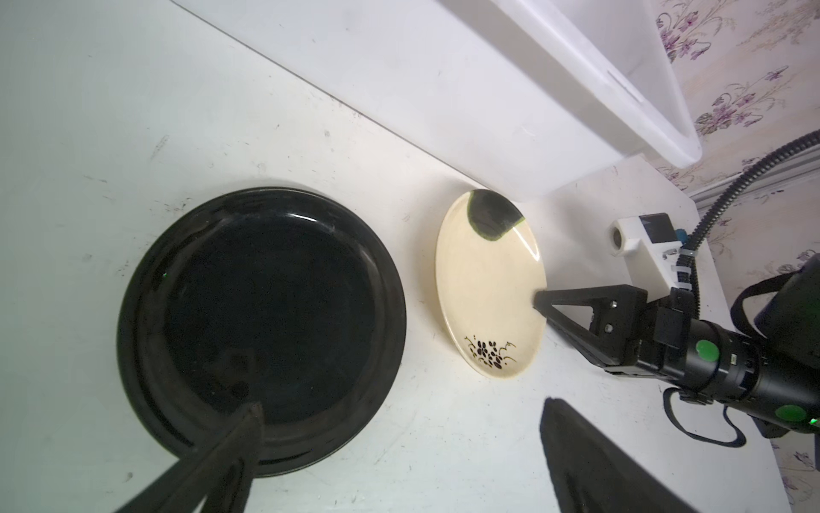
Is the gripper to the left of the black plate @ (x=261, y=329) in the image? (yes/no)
no
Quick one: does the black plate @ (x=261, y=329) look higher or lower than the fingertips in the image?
higher
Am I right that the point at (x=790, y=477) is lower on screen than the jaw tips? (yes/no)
yes
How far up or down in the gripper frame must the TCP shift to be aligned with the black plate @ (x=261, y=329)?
25 millimetres down
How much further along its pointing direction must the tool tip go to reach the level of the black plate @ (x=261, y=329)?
approximately 72 millimetres
